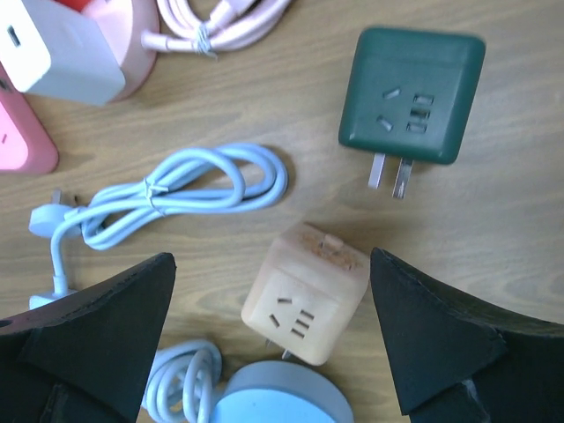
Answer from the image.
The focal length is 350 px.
If this photo were flipped left to right, would the white charger at 55,52 appear to the left or right of the beige square plug at 308,290?
=> right
Rebuilding this photo as paper cutout layers, should the pink block at 28,152 be placed in front of the beige square plug at 308,290?
=> no
Suppose the pink block at 28,152 is rotated so it points at the beige square plug at 308,290. Does it then point right or left in the camera's view?
=> right
Cropping in from just one edge, from which edge, top or bottom, would the beige square plug at 308,290 survive longer than the white charger at 55,52?
=> top
If someone viewed this photo upside down, would the pink block at 28,152 look lower than the beige square plug at 308,290 to them?
=> yes
